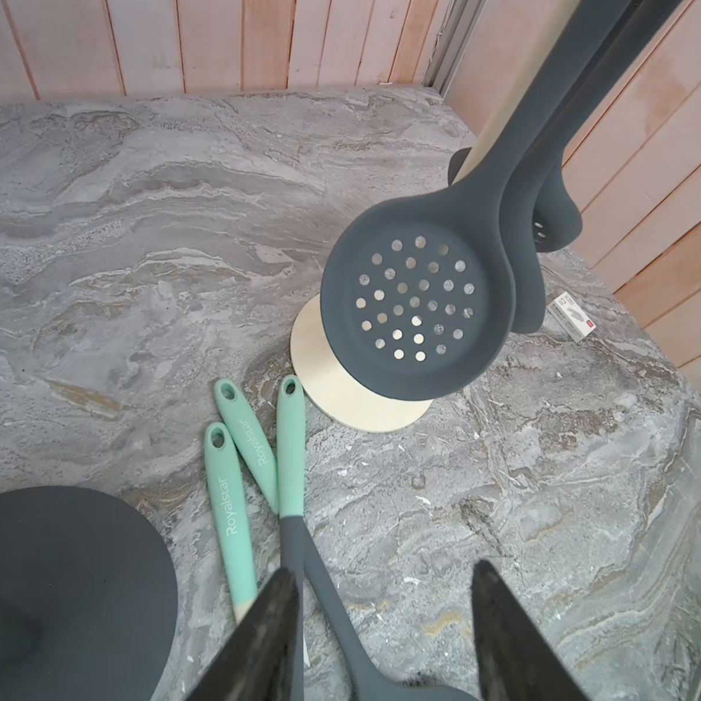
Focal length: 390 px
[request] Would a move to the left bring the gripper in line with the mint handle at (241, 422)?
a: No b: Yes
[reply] b
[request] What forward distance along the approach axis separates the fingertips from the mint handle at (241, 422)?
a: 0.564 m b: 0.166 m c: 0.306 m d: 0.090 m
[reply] b
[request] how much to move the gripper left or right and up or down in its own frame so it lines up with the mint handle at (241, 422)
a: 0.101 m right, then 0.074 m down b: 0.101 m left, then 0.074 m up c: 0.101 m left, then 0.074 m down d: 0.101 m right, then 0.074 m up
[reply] c
